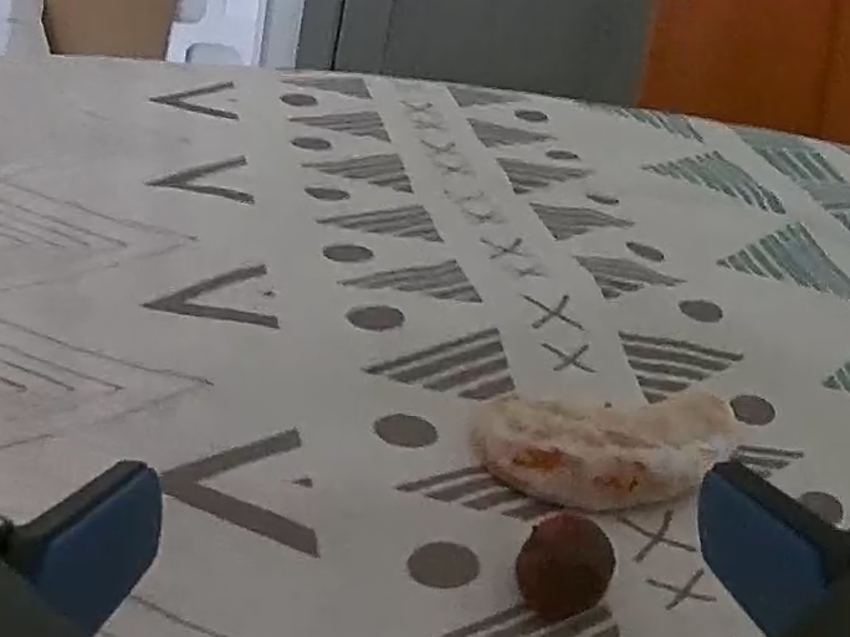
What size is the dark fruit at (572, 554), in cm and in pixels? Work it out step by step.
Physical span ≈ 2.6 cm
Endpoints: (538, 612), (593, 520)
Span in the image = sqrt((593 - 538)^2 + (612 - 520)^2) = 107 px
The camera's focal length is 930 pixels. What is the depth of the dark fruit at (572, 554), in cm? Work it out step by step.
Depth = focal length * physical span / span in the image = 930 * 2.6 / 107 = 22.6 cm
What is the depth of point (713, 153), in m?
0.497
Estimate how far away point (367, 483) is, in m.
0.239
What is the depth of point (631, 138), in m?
0.491
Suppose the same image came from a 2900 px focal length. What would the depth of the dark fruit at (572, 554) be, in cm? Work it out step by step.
Depth = focal length * physical span / span in the image = 2900 * 2.6 / 107 = 70.5 cm
